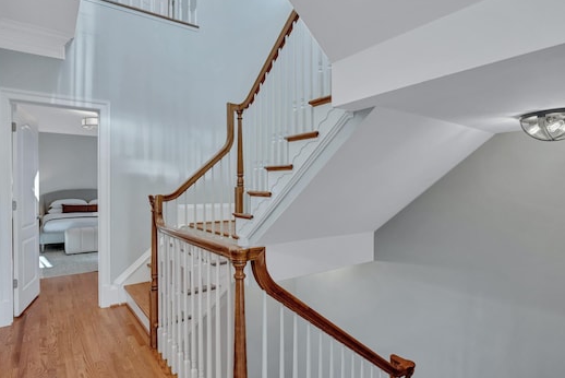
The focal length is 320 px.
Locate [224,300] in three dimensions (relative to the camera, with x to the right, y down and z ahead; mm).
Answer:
(-567, 1068, 3024)

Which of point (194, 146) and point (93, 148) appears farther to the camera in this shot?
point (93, 148)

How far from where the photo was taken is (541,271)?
2.46 meters

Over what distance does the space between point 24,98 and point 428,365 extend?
4343 millimetres

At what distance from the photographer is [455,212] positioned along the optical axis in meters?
2.87

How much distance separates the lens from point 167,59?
11.4 ft

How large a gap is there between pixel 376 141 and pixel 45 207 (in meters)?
7.14

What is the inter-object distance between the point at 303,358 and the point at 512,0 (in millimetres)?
4205

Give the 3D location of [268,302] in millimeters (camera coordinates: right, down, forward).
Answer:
(-170, 1310, 3718)

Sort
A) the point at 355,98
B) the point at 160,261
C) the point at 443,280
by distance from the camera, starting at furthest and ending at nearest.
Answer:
1. the point at 443,280
2. the point at 160,261
3. the point at 355,98

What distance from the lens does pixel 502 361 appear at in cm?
261

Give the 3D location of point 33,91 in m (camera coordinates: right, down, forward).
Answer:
(-2.24, -0.88, 2.67)

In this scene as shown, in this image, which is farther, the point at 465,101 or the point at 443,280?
the point at 443,280

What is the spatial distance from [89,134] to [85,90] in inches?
179

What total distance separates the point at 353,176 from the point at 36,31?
291 centimetres

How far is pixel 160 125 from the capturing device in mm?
3437

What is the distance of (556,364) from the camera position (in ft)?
7.80

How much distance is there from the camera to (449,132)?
222 centimetres

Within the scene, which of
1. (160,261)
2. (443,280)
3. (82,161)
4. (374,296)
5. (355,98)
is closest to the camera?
(355,98)

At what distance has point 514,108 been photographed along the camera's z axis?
177 cm

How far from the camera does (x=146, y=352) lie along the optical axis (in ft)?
7.44

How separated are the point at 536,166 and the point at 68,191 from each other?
786 centimetres

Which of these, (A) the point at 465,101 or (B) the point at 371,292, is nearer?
(A) the point at 465,101
